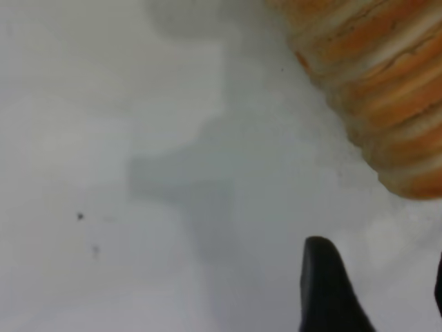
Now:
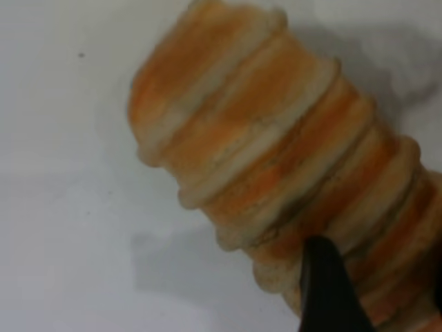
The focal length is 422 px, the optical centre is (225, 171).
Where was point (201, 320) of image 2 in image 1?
[246, 142]
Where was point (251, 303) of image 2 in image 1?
[291, 133]
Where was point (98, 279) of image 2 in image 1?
[164, 92]
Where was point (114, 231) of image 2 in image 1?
[187, 50]
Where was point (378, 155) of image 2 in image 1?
out of view
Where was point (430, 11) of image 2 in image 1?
out of view
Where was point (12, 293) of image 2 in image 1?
[84, 94]
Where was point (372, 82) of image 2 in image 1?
out of view
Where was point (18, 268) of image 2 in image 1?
[94, 71]
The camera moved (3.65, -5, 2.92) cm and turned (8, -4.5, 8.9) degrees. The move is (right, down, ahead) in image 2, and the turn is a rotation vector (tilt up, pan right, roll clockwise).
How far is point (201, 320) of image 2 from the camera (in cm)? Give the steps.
Same point in image 1: (246, 142)
Lens distortion: small
With the camera's turn undone = (246, 142) rotated by (-8, 4.5, -8.9) degrees = (279, 195)
Disparity in y = 195 - 320 = -125 px
Pixels from centre = 195 - 171 = 24 px
Depth = (focal length · move down - pixels from centre · move ahead) / disparity = (422 · (-5) - 24 · 2.92) / (-125) = (-2110 - 70.08) / (-125) = -2180.08 / (-125) = 17.4 cm
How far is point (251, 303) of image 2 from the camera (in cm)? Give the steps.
Same point in image 1: (291, 133)
Lens distortion: small
With the camera's turn undone = (291, 133) rotated by (-8, 4.5, -8.9) degrees = (323, 179)
Disparity in y = 179 - 303 = -124 px
Pixels from centre = 179 - 171 = 8 px
Depth = (focal length · move down - pixels from centre · move ahead) / disparity = (422 · (-5) - 8 · 2.92) / (-124) = (-2110 - 23.36) / (-124) = -2133.36 / (-124) = 17.2 cm
